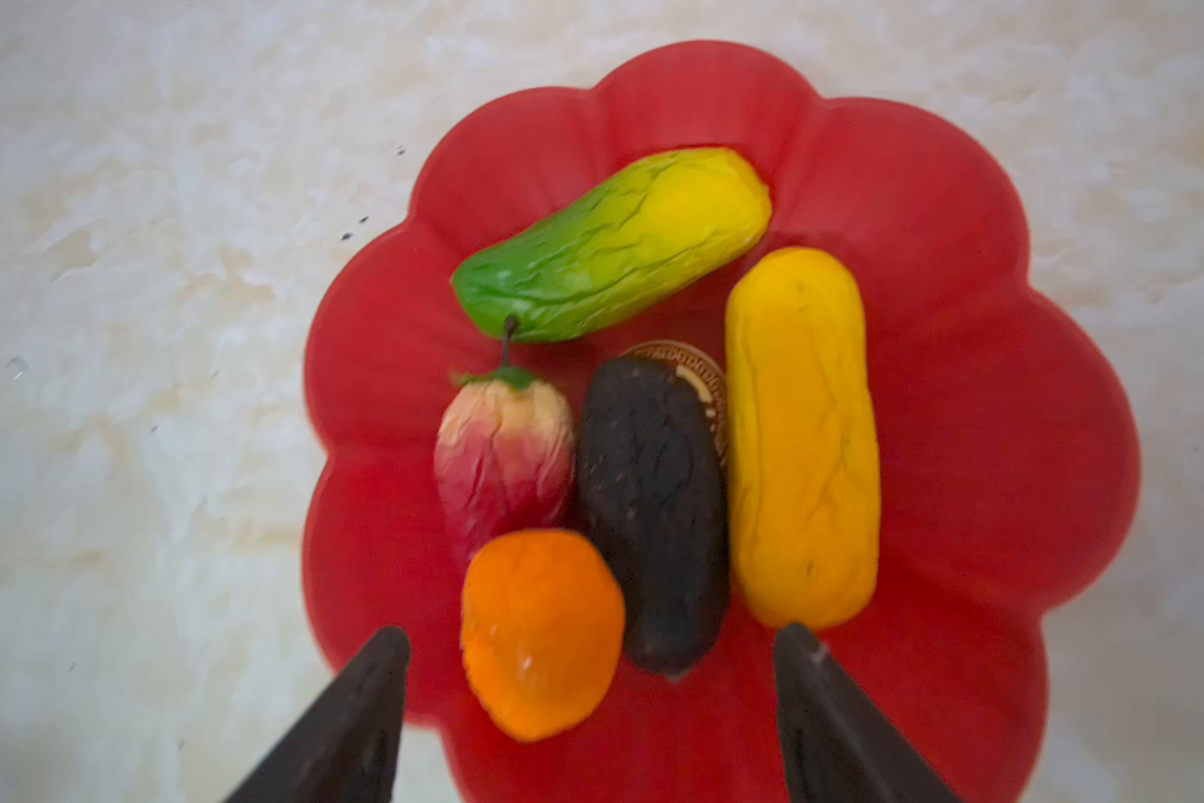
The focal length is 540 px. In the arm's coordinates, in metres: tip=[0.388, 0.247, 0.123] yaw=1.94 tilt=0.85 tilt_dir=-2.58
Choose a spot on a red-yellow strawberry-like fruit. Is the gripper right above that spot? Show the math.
Red-yellow strawberry-like fruit: at (505, 430)
Where the gripper would land: (623, 621)
Error right in the image ~ -0.038 m
Error up in the image ~ 0.052 m
Image right, in the arm's axes = (cos(yaw), sin(yaw)) = (cos(1.94), sin(1.94)) = (-0.361, 0.933)
Image up, in the arm's axes = (-sin(yaw), cos(yaw)) = (-0.933, -0.361)
Move = error right * image right + error up * image up = -0.038 * (-0.361, 0.933) + 0.052 * (-0.933, -0.361) = (-0.035, -0.054) m
Target = tip + move = (0.388, 0.247) + (-0.035, -0.054) = (0.353, 0.193) m
Length of the move = sqrt((-0.035)**2 + (-0.054)**2) = 0.064 m
Lined up (within 0.02 m)? 0.064 >= 0.02, so no
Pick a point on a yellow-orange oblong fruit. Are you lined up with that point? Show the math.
Yellow-orange oblong fruit: at (801, 410)
Where the gripper would land: (623, 621)
Error right in the image ~ 0.056 m
Error up in the image ~ 0.056 m
Image right, in the arm's axes = (cos(yaw), sin(yaw)) = (cos(1.94), sin(1.94)) = (-0.361, 0.933)
Image up, in the arm's axes = (-sin(yaw), cos(yaw)) = (-0.933, -0.361)
Move = error right * image right + error up * image up = 0.056 * (-0.361, 0.933) + 0.056 * (-0.933, -0.361) = (-0.072, 0.032) m
Target = tip + move = (0.388, 0.247) + (-0.072, 0.032) = (0.316, 0.279) m
Length of the move = sqrt((-0.072)**2 + 0.032**2) = 0.079 m
Lined up (within 0.02 m)? 0.079 >= 0.02, so no
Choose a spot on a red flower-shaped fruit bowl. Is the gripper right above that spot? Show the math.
Red flower-shaped fruit bowl: at (1000, 399)
Where the gripper would land: (623, 621)
Error right in the image ~ 0.115 m
Error up in the image ~ 0.057 m
Image right, in the arm's axes = (cos(yaw), sin(yaw)) = (cos(1.94), sin(1.94)) = (-0.361, 0.933)
Image up, in the arm's axes = (-sin(yaw), cos(yaw)) = (-0.933, -0.361)
Move = error right * image right + error up * image up = 0.115 * (-0.361, 0.933) + 0.057 * (-0.933, -0.361) = (-0.095, 0.087) m
Target = tip + move = (0.388, 0.247) + (-0.095, 0.087) = (0.293, 0.334) m
Length of the move = sqrt((-0.095)**2 + 0.087**2) = 0.129 m
Lined up (within 0.02 m)? 0.129 >= 0.02, so no
